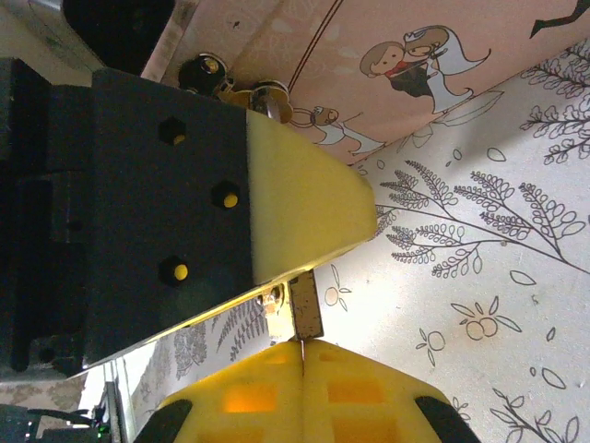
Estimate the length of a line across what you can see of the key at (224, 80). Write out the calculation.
Physical size ≈ 3.4 cm
Edges: (183, 66), (290, 103)
Size in the image = √((290 - 183)² + (103 - 66)²) = 113 px
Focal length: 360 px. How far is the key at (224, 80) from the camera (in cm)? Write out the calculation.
Depth = focal length · physical size / size in the image = 360 · 3.4 / 113 = 10.8 cm
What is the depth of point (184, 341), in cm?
28.2
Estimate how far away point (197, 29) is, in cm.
9.4
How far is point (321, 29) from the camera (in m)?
0.09
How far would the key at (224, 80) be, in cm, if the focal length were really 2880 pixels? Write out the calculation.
Depth = focal length · physical size / size in the image = 2880 · 3.4 / 113 = 86.7 cm
